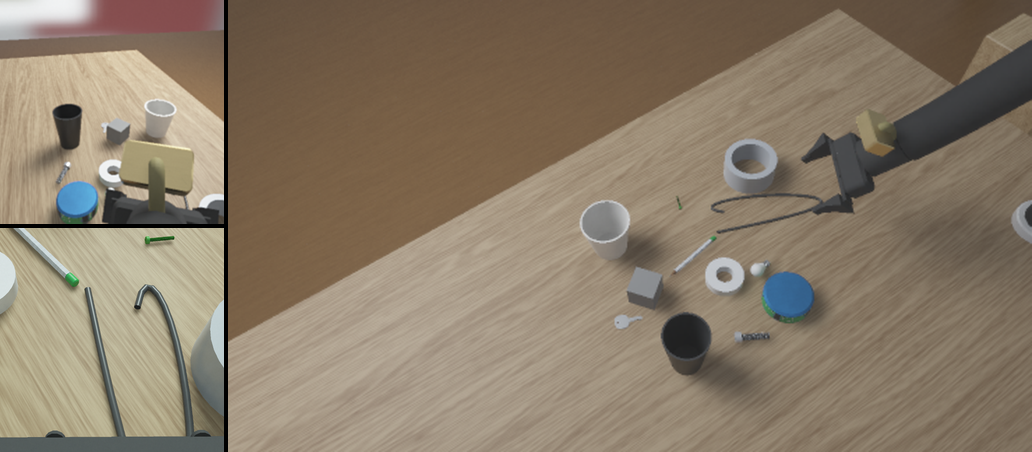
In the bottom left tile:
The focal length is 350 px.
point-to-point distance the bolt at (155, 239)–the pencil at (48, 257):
0.112 m
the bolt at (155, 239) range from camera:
0.367 m
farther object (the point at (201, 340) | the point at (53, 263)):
the point at (53, 263)
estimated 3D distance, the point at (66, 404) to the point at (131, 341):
0.080 m
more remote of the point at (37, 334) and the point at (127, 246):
the point at (127, 246)
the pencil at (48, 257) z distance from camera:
0.336 m
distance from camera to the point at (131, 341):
0.308 m
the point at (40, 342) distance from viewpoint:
0.297 m
